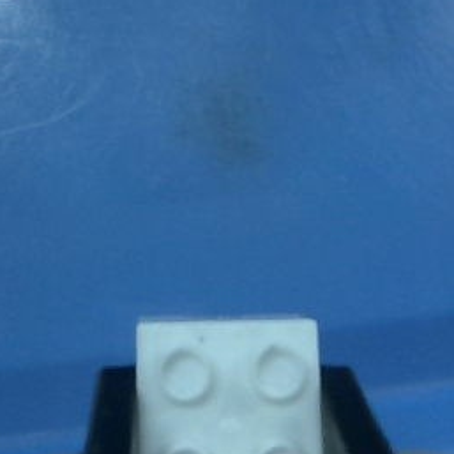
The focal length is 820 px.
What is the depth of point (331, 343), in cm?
22.4
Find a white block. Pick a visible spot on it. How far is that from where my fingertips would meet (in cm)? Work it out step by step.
Where the fingertips would meet: at (224, 417), depth ~ 16.0 cm
White block: at (228, 387), depth ~ 14.2 cm
Forward = object depth - fingertip depth = 14.2 - 16.0 = -1.8 cm
Right of the fingertips ~ -0.1 cm
Down from the fingertips ~ -1.2 cm
Straight-line distance = sqrt(forward**2 + right**2 + down**2) = sqrt((-1.8)**2 + (-0.1)**2 + (-1.2)**2) = 2.2 cm
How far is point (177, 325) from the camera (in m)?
0.145
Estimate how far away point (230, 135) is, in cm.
23.4
